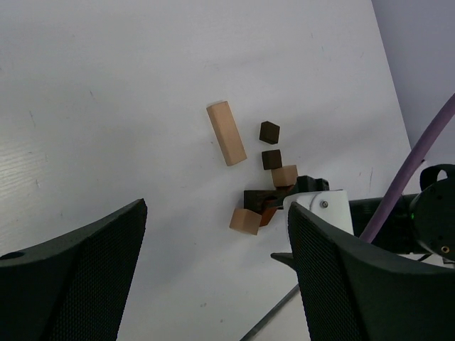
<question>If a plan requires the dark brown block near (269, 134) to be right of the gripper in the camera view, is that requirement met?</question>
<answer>yes</answer>
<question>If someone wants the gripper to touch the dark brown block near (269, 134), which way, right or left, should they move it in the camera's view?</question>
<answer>right</answer>
